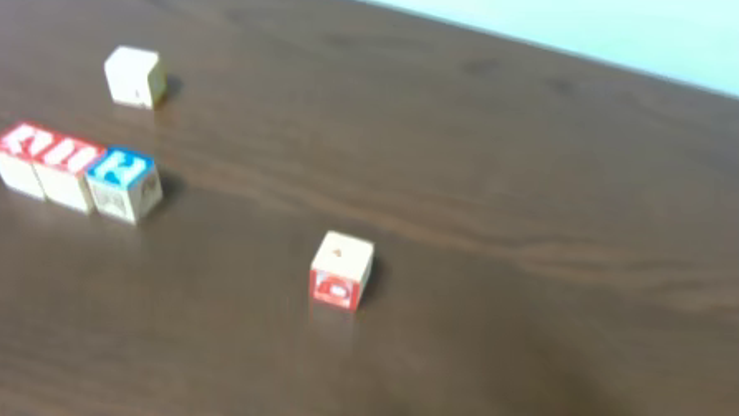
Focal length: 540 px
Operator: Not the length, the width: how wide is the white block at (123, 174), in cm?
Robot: 4.5
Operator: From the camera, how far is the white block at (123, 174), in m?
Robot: 0.320
